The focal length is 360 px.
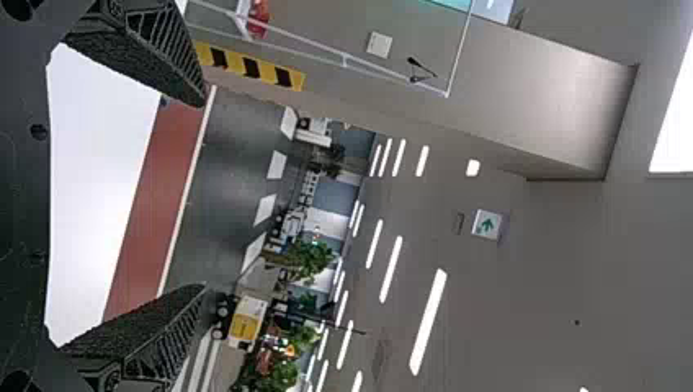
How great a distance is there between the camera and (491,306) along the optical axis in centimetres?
297.6

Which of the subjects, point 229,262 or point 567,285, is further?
point 229,262

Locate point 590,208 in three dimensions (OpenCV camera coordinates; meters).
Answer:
(1.508, 0.085, 2.168)

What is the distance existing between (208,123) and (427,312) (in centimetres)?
323.3

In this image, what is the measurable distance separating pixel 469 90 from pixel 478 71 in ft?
0.409

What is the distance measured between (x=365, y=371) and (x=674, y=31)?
6310mm

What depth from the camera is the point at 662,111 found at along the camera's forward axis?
6.085ft

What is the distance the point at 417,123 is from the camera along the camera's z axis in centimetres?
212.6

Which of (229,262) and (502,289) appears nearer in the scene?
(502,289)

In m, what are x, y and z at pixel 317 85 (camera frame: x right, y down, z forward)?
(-0.166, -0.628, 2.039)

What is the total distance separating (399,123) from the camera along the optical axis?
7.364 feet

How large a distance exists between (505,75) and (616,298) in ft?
4.411

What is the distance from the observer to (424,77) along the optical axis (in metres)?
1.836

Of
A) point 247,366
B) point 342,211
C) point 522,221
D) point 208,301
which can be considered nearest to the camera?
point 522,221

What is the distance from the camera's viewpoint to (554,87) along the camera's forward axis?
207.9 centimetres

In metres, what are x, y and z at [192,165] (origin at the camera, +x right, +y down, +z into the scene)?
(-1.302, -0.242, 2.971)

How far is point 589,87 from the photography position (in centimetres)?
208.9

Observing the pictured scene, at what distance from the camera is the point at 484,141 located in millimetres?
2143

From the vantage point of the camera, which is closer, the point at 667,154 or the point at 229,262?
the point at 667,154

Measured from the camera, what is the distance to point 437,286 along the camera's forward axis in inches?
165.52

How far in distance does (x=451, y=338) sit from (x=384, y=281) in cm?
325.7

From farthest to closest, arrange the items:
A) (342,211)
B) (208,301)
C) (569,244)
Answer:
1. (342,211)
2. (208,301)
3. (569,244)

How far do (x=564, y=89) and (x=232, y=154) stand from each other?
10.721ft
